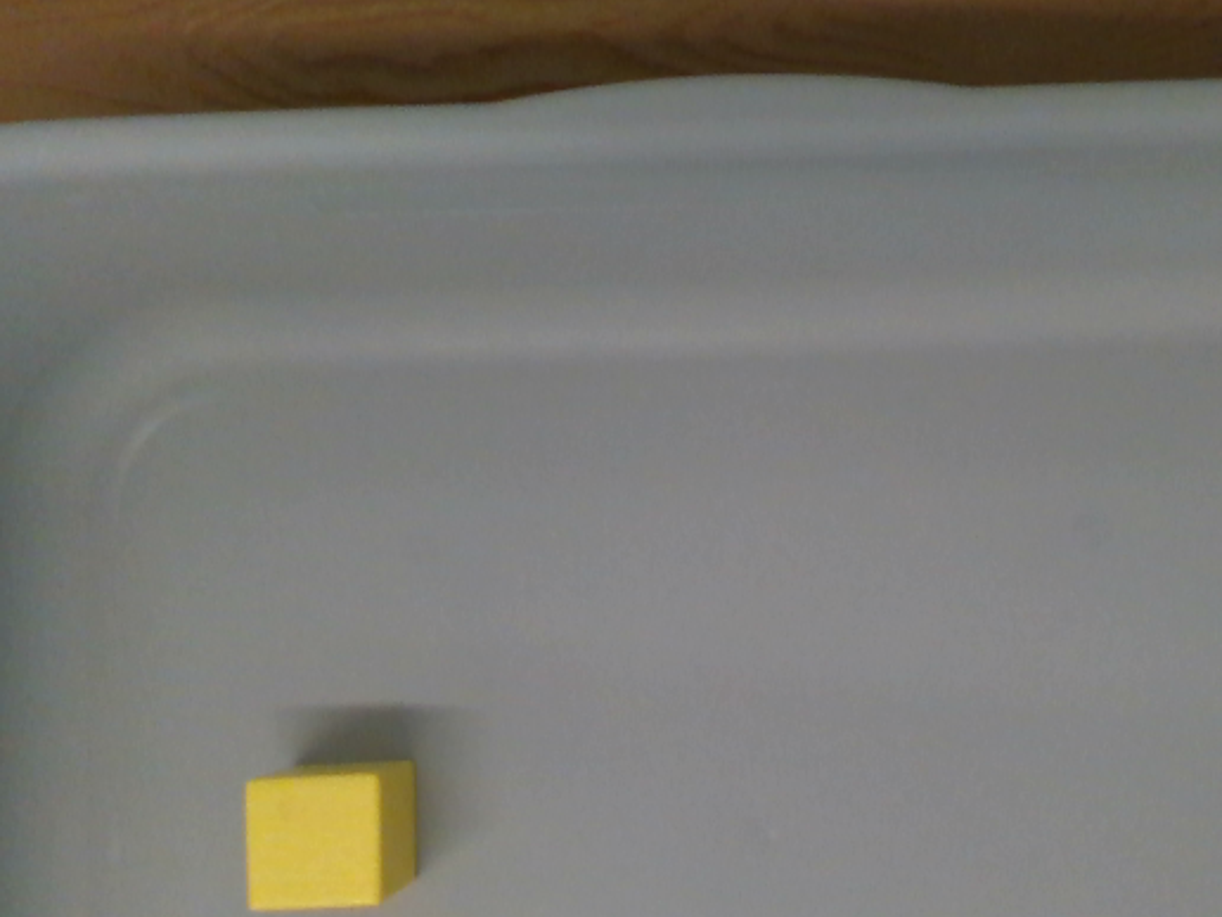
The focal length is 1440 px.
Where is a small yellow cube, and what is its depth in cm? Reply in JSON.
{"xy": [330, 837], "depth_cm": 47.7}
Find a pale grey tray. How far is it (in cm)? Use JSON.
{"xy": [782, 231], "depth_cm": 50.6}
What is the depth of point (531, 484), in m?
0.529
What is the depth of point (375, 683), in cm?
52.6
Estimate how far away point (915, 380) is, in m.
0.527
